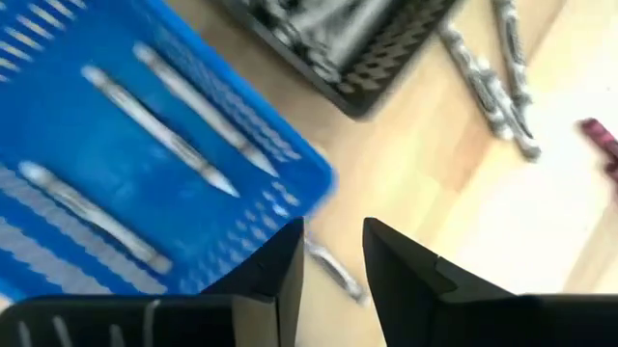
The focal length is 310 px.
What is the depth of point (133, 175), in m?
0.16
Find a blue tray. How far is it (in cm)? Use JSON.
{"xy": [68, 131], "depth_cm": 15.0}
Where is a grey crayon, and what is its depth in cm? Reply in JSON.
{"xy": [526, 143], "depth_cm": 20.1}
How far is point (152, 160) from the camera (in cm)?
15.9
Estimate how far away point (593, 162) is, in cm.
21.8
